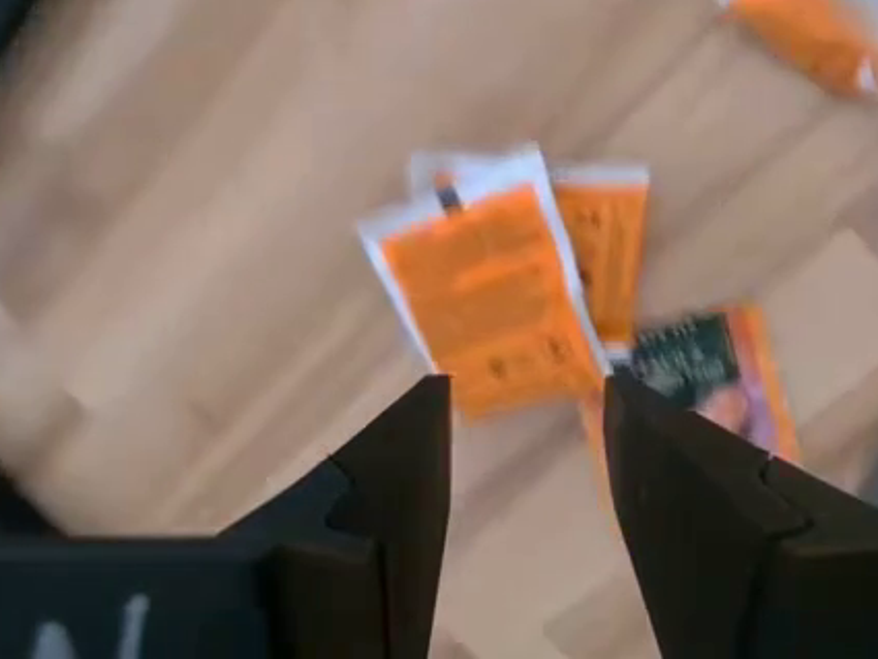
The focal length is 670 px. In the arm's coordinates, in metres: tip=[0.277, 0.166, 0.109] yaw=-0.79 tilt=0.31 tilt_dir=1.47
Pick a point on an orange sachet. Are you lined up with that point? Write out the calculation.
Orange sachet: at (490, 304)
Where the gripper would land: (570, 315)
Offset right in the picture ≈ -0.025 m
Offset up in the picture ≈ 0.003 m
Picture right, in the arm's axes = (cos(yaw), sin(yaw)) = (cos(-0.79), sin(-0.79)) = (0.704, -0.710)
Picture up, in the arm's axes = (-sin(yaw), cos(yaw)) = (0.710, 0.704)
Move = offset right × picture right + offset up × picture up = -0.025 × (0.704, -0.710) + 0.003 × (0.710, 0.704) = (-0.015, 0.020) m
Goal = tip + move = (0.277, 0.166) + (-0.015, 0.020) = (0.262, 0.186) m
Distance to move = √((-0.015)² + 0.020²) = 0.025 m
Lined up (within 0.02 m)? 0.025 ≥ 0.02, so no
